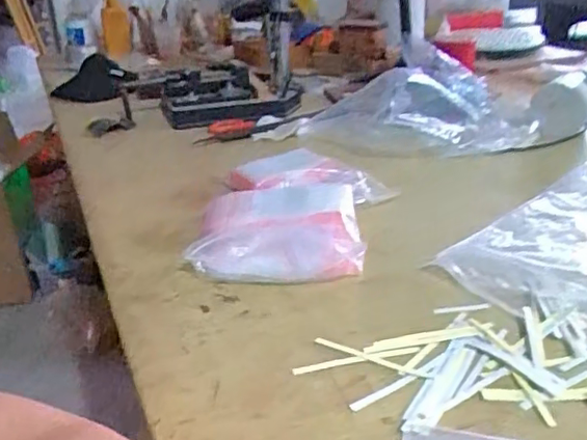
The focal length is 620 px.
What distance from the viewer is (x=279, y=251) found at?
58.5 centimetres

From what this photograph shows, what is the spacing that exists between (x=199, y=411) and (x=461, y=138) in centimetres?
55.9

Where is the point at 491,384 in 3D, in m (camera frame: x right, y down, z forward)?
(0.137, 0.114, 0.431)

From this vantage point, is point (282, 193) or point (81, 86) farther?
point (81, 86)

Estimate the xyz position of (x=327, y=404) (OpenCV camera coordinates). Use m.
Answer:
(0.023, 0.125, 0.420)

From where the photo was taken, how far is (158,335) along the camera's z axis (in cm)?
51.3

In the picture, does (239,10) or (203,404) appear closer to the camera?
(203,404)

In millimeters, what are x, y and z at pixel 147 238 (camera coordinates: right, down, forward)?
(-160, 20, 681)

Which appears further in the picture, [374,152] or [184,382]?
[374,152]

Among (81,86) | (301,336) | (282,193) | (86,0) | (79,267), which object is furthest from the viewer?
(79,267)

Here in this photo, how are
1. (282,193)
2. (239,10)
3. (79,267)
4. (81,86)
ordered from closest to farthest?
(282,193), (81,86), (239,10), (79,267)

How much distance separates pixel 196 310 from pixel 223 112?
0.532 m

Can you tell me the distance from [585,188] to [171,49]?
100.2 cm

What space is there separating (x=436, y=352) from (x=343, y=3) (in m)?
1.784

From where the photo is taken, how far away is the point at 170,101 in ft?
3.352

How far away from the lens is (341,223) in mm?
600

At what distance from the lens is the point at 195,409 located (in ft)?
1.403

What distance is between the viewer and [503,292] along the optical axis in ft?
1.801

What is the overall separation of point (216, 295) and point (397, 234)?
0.206 metres

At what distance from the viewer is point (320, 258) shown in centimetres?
56.7

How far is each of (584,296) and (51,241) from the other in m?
1.641

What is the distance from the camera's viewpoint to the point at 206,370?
0.469 meters

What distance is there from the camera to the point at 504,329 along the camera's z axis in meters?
0.487
